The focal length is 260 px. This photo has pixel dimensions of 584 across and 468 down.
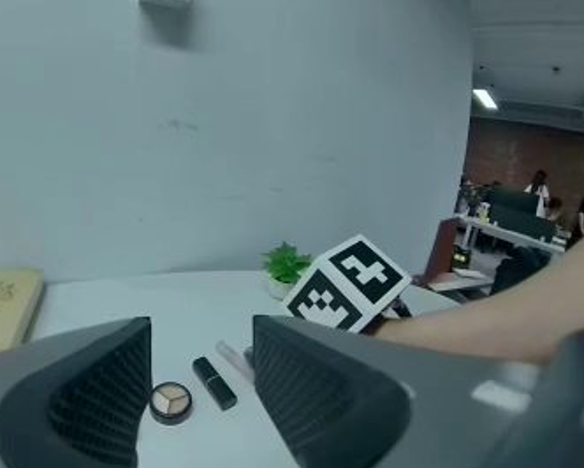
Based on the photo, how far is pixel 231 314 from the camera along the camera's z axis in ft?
1.53

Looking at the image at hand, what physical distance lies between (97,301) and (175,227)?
214 mm

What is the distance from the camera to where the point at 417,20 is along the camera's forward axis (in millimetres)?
924

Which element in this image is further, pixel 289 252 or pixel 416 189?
pixel 416 189

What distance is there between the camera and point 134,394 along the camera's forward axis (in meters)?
0.08

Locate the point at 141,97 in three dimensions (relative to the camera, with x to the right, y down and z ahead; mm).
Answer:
(-256, -243, 375)

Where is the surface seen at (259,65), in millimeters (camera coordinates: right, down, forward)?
(-53, -368, 514)

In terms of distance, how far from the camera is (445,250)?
1.96 m

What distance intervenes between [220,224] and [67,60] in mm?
456

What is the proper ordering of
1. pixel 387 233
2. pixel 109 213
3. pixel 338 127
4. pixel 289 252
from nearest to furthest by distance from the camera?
1. pixel 109 213
2. pixel 289 252
3. pixel 338 127
4. pixel 387 233

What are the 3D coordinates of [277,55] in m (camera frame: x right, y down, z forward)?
(-0.013, -0.407, 0.534)

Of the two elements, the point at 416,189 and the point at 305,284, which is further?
the point at 416,189

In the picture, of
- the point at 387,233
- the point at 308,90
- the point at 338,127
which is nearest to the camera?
the point at 308,90

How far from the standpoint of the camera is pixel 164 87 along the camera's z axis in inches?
15.61

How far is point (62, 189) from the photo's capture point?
337 millimetres

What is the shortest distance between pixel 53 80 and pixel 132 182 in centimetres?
23.4

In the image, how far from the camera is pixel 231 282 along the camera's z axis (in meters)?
0.56

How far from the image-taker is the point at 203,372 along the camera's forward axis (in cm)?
31.5

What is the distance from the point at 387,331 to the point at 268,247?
0.52m

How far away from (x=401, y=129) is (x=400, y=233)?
48.1 centimetres

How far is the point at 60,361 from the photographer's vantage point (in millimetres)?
51

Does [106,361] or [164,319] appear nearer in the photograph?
[106,361]

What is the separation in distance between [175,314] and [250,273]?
22.4 centimetres
